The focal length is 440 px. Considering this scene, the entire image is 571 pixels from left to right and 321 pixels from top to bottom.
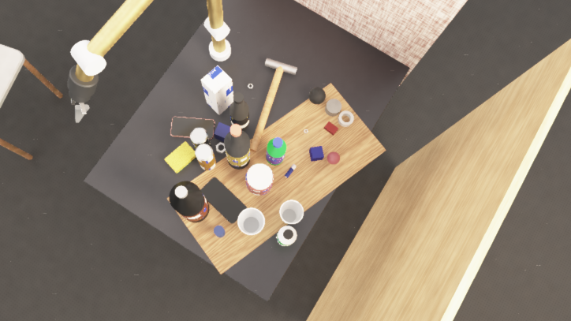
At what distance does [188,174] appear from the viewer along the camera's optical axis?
4.728 feet

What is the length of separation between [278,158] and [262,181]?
0.090 metres

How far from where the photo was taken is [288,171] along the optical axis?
57.29 inches

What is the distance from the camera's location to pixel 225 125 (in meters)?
1.438

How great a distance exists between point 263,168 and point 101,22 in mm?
1787

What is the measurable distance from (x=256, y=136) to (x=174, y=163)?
28.1 centimetres

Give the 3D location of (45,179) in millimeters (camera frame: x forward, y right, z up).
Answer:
(2332, -1290, -101)

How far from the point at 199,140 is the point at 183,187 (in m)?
0.252

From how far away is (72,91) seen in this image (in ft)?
3.676

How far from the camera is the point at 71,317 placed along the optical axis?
7.122 feet

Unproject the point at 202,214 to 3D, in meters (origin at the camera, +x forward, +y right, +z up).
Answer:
(1.320, -0.251, -0.164)

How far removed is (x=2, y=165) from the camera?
2.333 m

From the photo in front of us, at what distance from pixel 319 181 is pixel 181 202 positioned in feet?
1.650

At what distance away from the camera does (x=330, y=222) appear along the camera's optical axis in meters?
2.394

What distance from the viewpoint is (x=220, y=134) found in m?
1.429

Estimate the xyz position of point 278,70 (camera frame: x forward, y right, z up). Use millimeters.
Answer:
(1529, -27, 307)

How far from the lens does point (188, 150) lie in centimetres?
143.4
